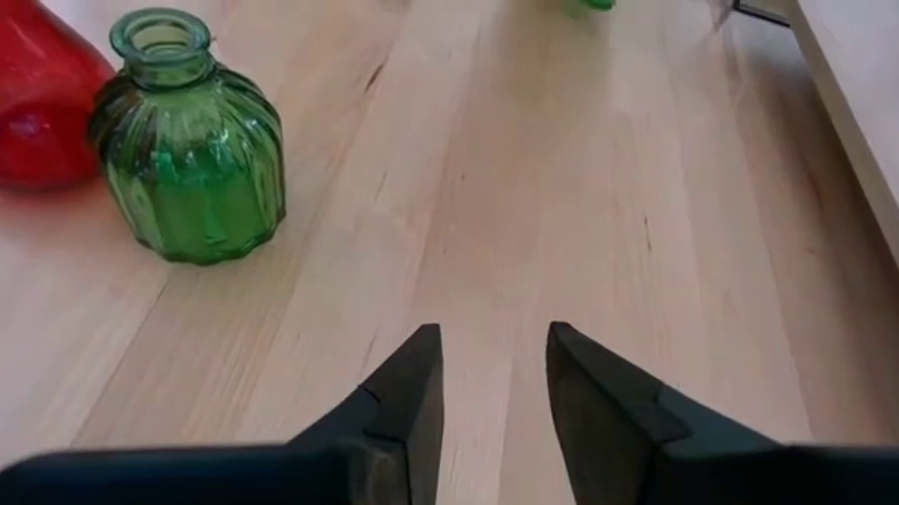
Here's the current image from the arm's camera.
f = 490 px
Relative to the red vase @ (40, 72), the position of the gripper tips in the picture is lower.
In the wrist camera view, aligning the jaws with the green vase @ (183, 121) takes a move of 9.5 centimeters to the left and 4.6 centimeters up.
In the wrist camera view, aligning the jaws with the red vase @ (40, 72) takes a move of 15.7 centimeters to the left and 6.1 centimeters up.
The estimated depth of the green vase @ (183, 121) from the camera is 15.6 centimeters.
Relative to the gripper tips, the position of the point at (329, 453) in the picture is lower.
